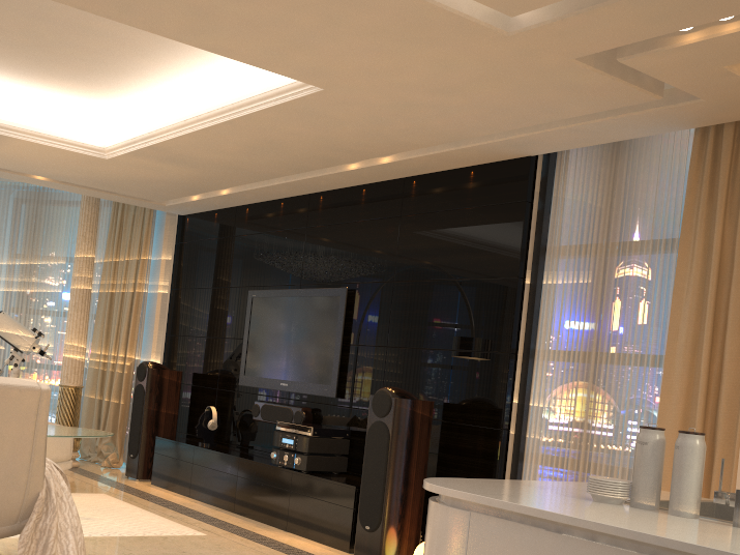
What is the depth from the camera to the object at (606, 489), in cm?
241.3
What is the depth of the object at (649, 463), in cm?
236.0
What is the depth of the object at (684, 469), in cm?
227.1
